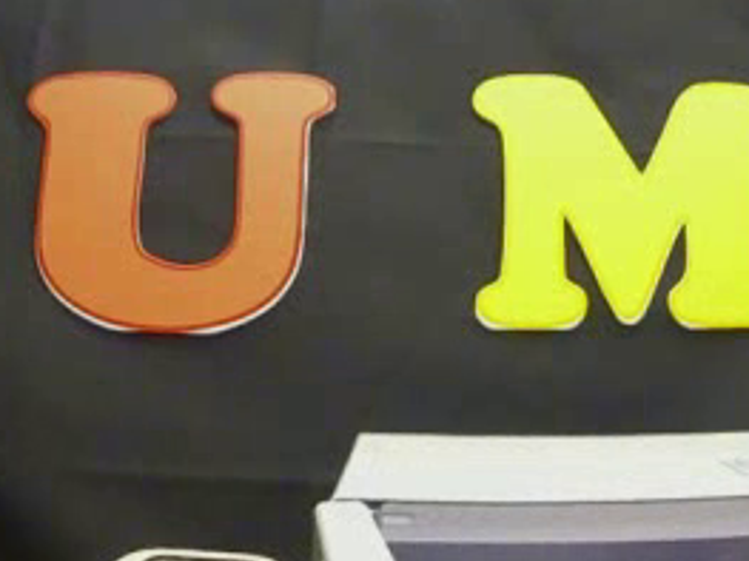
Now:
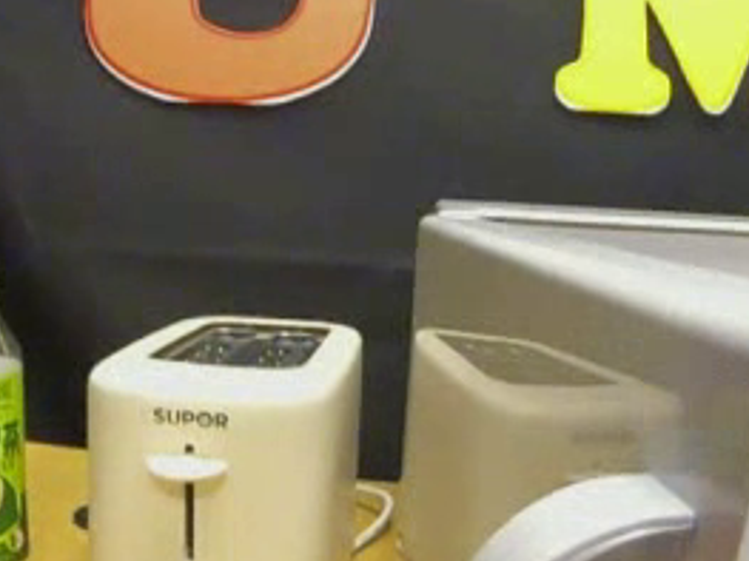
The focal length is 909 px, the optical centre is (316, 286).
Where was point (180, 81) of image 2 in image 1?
[125, 311]
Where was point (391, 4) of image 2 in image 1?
[321, 231]
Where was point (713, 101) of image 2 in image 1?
[628, 311]
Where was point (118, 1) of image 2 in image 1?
[65, 231]
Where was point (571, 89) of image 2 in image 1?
[490, 310]
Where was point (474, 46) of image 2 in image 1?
[400, 269]
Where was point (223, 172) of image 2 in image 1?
[168, 392]
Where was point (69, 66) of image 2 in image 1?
[24, 293]
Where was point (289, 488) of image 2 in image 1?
out of view
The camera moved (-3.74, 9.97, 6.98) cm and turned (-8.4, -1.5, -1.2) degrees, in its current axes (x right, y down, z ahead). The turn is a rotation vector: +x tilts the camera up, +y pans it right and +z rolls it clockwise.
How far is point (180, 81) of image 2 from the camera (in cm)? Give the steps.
In image 1: (125, 311)
Lens distortion: too large to triangulate
Depth: about 79.1 cm
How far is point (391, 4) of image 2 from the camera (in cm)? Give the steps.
In image 1: (321, 231)
Lens distortion: too large to triangulate
Depth: about 78.7 cm
